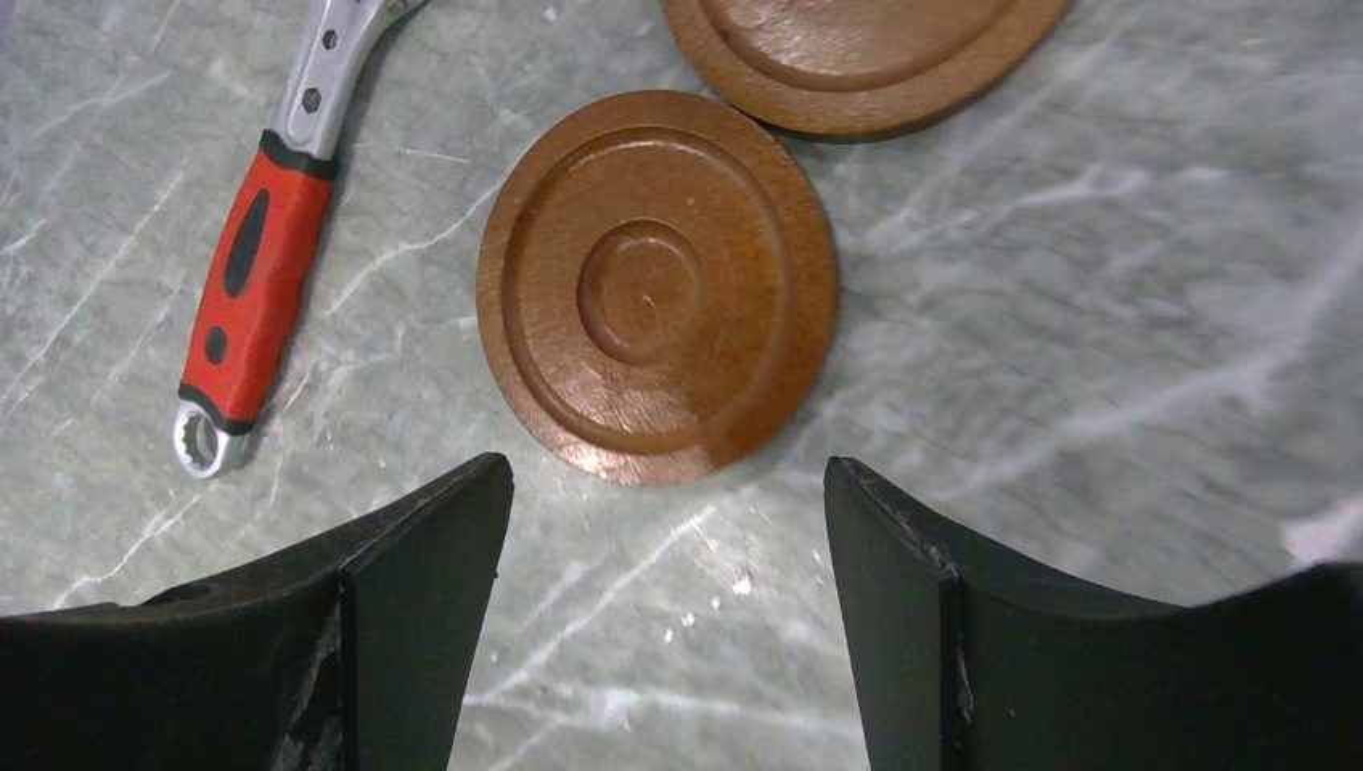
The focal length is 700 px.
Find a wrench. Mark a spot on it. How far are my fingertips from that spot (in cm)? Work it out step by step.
Where the fingertips would meet: pixel (667, 470), depth ~ 14.9 cm
Wrench: pixel (272, 232), depth ~ 24.0 cm
Forward = object depth - fingertip depth = 24.0 - 14.9 = 9.1 cm
Right of the fingertips ~ -14.1 cm
Down from the fingertips ~ -7.1 cm
Straight-line distance = sqrt(forward**2 + right**2 + down**2) = sqrt(9.1**2 + (-14.1)**2 + (-7.1)**2) = 18.2 cm
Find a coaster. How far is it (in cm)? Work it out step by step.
Position in the image: (659, 261)
Opposite edges: (657, 92), (657, 484)
Size in pixels = 484 - 92 = 392 px
Physical size ~ 10.8 cm
Distance from the camera = focal length * physical size / size in pixels = 700 * 10.8 / 392 = 19.3 cm
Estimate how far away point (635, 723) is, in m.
0.219
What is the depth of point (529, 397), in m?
0.210
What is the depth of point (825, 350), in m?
0.179
